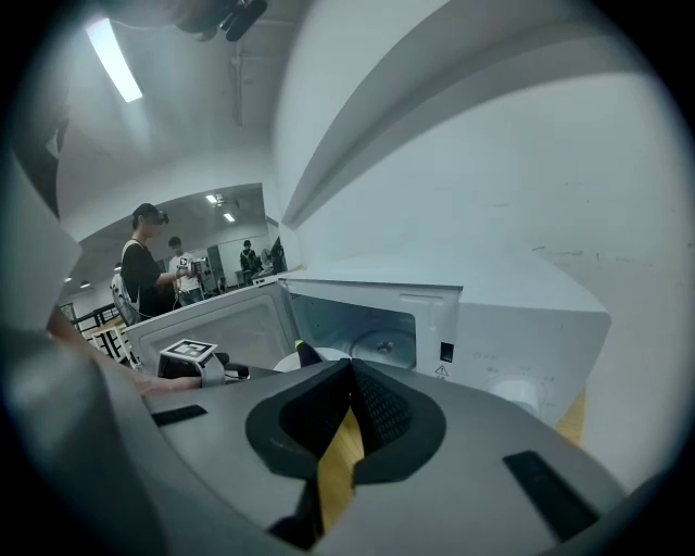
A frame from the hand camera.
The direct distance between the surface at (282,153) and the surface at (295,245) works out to 1263 millimetres.
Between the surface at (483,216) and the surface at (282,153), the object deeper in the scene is the surface at (282,153).
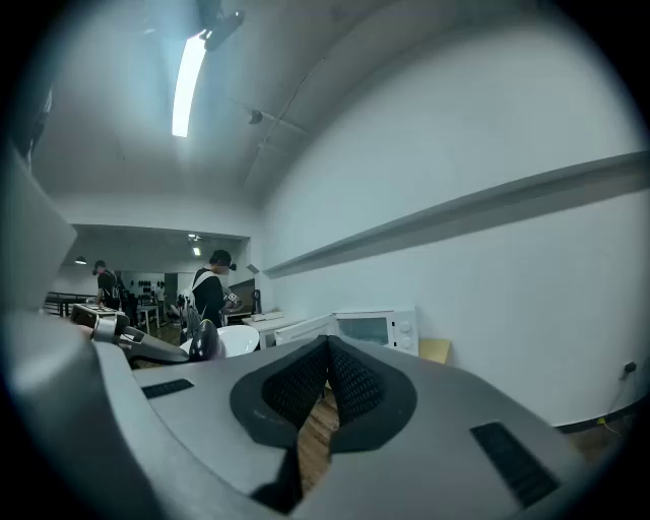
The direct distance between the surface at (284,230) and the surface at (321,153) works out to 1052 millimetres.
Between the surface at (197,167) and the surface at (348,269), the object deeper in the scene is the surface at (197,167).
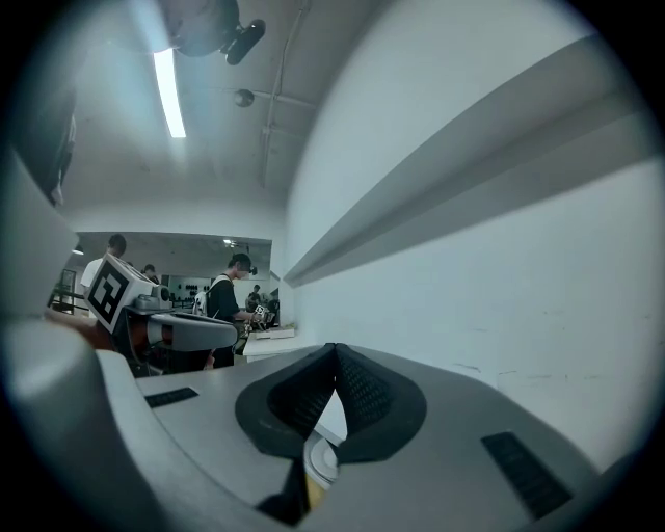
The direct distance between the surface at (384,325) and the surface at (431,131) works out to 614 millimetres.
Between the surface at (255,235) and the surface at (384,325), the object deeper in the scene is the surface at (255,235).
